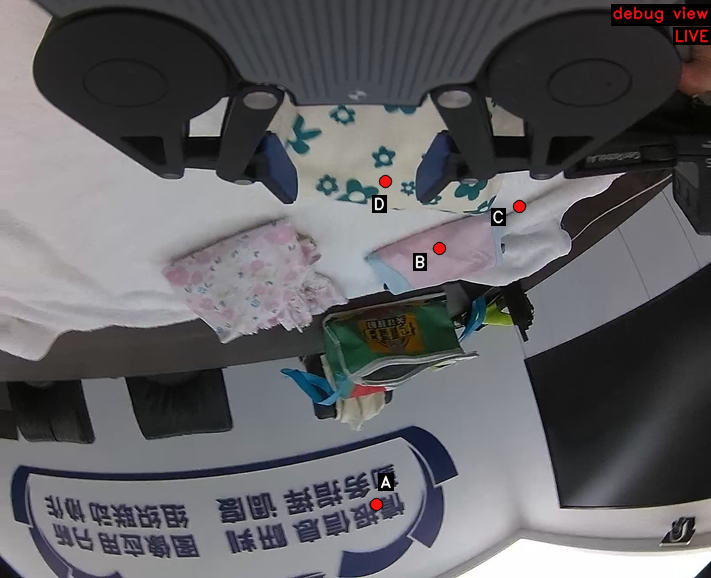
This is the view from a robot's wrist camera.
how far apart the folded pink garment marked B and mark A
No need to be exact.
2.43 m

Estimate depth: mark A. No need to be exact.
2.09 m

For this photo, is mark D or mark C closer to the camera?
mark D

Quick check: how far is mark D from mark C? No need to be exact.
0.30 m

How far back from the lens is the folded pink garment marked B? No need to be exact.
0.43 m

